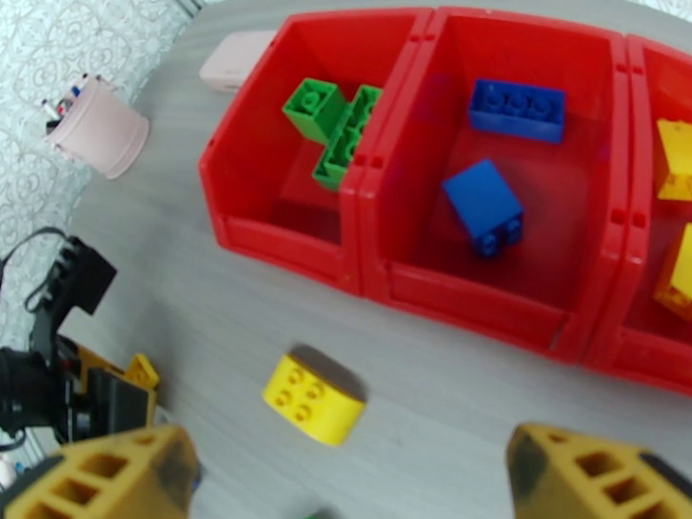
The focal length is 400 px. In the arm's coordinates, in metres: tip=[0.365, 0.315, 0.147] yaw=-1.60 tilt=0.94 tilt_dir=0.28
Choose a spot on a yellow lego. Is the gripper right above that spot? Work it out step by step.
Yellow lego: pixel (311, 403)
Spot straight below the gripper: (452, 427)
Error right in the picture ≈ -0.079 m
Error up in the picture ≈ 0.017 m
Picture right, in the arm's axes = (cos(yaw), sin(yaw)) = (cos(-1.60), sin(-1.60)) = (-0.029, -1.000)
Picture up, in the arm's axes = (-sin(yaw), cos(yaw)) = (1.000, -0.029)
Move = error right × picture right + error up × picture up = -0.079 × (-0.029, -1.000) + 0.017 × (1.000, -0.029) = (0.019, 0.079) m
Target = tip + move = (0.365, 0.315) + (0.019, 0.079) = (0.384, 0.394) m
Length of the move = √(0.019² + 0.079²) = 0.081 m
Lined up (within 0.02 m)? 0.081 ≥ 0.02, so no
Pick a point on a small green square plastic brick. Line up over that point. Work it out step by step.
Small green square plastic brick: pixel (314, 108)
Spot straight below the gripper: (452, 427)
Error right in the picture ≈ -0.069 m
Error up in the picture ≈ 0.211 m
Picture right, in the arm's axes = (cos(yaw), sin(yaw)) = (cos(-1.60), sin(-1.60)) = (-0.029, -1.000)
Picture up, in the arm's axes = (-sin(yaw), cos(yaw)) = (1.000, -0.029)
Move = error right × picture right + error up × picture up = -0.069 × (-0.029, -1.000) + 0.211 × (1.000, -0.029) = (0.213, 0.063) m
Target = tip + move = (0.365, 0.315) + (0.213, 0.063) = (0.578, 0.378) m
Length of the move = √(0.213² + 0.063²) = 0.222 m
Lined up to begin with (within 0.02 m)? 0.222 ≥ 0.02, so no
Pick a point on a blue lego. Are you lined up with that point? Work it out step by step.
Blue lego: pixel (515, 109)
Spot straight below the gripper: (452, 427)
Error right in the picture ≈ 0.065 m
Error up in the picture ≈ 0.181 m
Picture right, in the arm's axes = (cos(yaw), sin(yaw)) = (cos(-1.60), sin(-1.60)) = (-0.029, -1.000)
Picture up, in the arm's axes = (-sin(yaw), cos(yaw)) = (1.000, -0.029)
Move = error right × picture right + error up × picture up = 0.065 × (-0.029, -1.000) + 0.181 × (1.000, -0.029) = (0.179, -0.070) m
Target = tip + move = (0.365, 0.315) + (0.179, -0.070) = (0.544, 0.245) m
Length of the move = √(0.179² + (-0.070)²) = 0.192 m
Lined up (within 0.02 m)? 0.192 ≥ 0.02, so no
